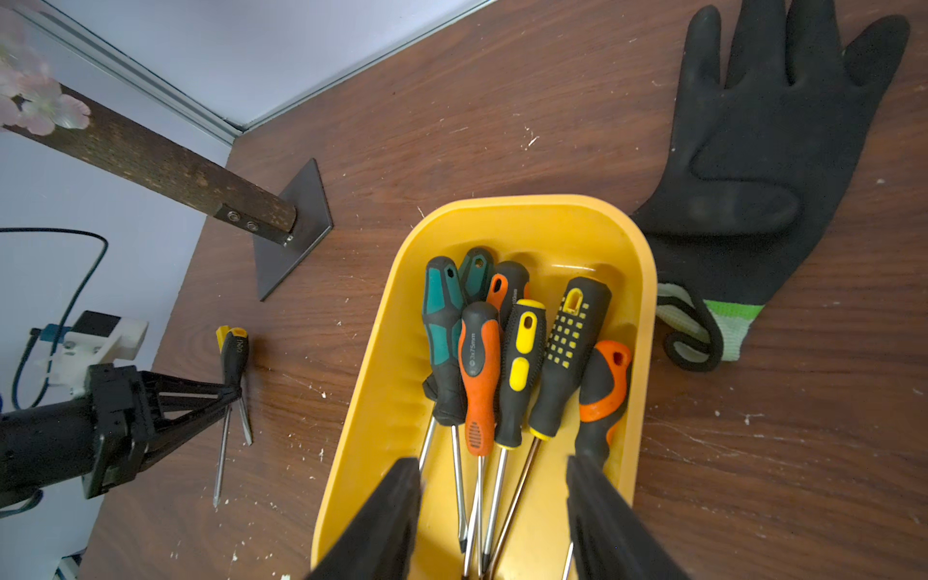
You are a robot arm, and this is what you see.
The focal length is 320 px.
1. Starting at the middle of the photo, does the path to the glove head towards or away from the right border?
towards
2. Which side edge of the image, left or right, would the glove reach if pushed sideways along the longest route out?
left
